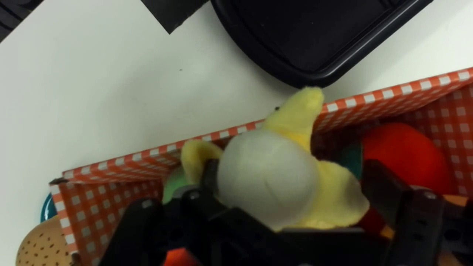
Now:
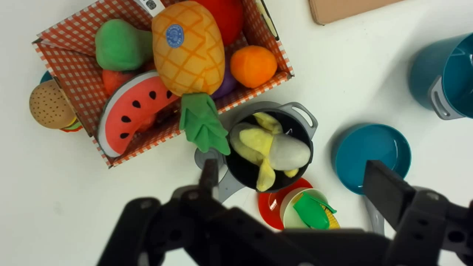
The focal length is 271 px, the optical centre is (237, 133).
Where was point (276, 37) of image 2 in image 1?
out of view
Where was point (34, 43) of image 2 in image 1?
[54, 183]
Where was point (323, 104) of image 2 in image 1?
out of view
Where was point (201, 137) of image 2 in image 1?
out of view
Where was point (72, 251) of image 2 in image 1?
out of view
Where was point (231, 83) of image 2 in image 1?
out of view
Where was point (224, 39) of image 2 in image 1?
hidden
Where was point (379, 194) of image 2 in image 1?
on the gripper
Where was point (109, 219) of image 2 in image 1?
out of view
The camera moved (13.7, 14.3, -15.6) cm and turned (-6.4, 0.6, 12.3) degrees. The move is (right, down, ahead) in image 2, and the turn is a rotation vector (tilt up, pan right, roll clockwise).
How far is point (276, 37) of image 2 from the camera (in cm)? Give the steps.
Match in image 1: out of view, so can't triangulate
Depth by eye ≈ 31.5 cm
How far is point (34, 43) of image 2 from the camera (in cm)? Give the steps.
Match in image 1: (54, 183)
Lens distortion: small
With the camera's turn undone = (54, 183) rotated by (6.4, -0.6, -12.3) degrees = (65, 190)
Shift in y = 190 − 43 = 147 px
Pixels from centre = 190 − 133 = 57 px
Depth = (focal length × move down − pixels from centre × move ahead) / shift = (271 × 14.3 − 57 × (-15.6)) / 147 = (3875.3 − (-889.2)) / 147 = 4764.5 / 147 = 32.4 cm
